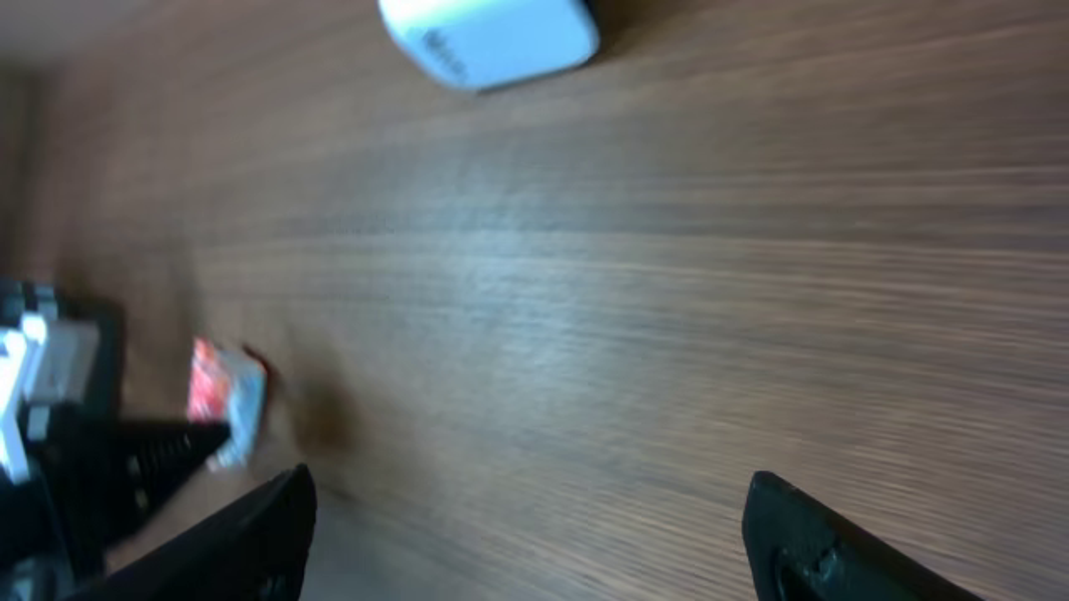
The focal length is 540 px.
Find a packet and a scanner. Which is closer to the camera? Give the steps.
Packet: pixel (224, 401), depth ≈ 35.1 cm
Scanner: pixel (490, 39), depth ≈ 23.8 cm
Depths: 23.8 < 35.1
Answer: scanner
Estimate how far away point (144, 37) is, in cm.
53.9
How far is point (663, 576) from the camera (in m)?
0.21
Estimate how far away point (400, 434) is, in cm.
29.3
